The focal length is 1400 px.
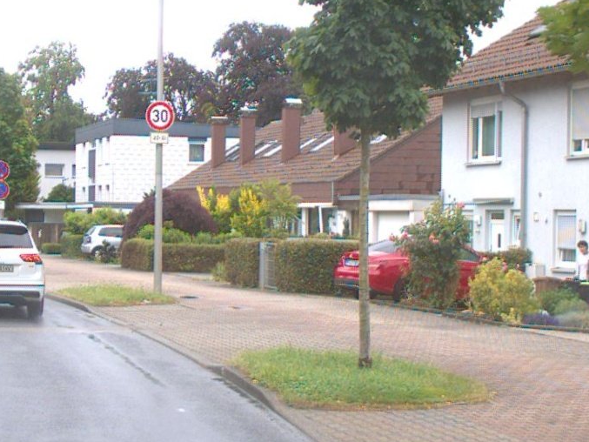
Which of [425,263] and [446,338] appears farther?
[425,263]

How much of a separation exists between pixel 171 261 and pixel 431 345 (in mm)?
28582

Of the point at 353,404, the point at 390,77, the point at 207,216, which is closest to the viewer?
the point at 353,404

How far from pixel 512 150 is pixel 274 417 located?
77.3ft

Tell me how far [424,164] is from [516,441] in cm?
3616

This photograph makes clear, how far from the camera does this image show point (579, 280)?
29390 millimetres

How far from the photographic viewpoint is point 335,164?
48827 mm

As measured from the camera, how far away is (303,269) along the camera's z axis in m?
31.9

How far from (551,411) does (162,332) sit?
899cm

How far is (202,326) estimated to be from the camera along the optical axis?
22089mm

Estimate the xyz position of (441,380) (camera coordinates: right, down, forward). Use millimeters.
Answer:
(1479, 1537, 14385)

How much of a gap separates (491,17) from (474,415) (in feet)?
16.4

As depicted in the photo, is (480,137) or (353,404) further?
(480,137)

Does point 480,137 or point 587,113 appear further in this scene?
point 480,137

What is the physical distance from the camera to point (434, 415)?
12.5 metres

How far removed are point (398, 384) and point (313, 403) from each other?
105 centimetres

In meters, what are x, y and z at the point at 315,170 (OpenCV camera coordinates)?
(0.71, -1.73, 50.17)

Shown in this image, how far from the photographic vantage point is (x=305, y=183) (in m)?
48.8

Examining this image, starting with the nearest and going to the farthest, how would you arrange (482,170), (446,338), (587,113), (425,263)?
(446,338), (425,263), (587,113), (482,170)

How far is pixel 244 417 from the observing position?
12323 millimetres

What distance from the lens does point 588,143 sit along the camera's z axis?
105ft

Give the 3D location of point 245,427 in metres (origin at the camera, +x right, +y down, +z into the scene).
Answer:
(-0.40, 1.63, 11.64)

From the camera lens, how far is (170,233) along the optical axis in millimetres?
50686
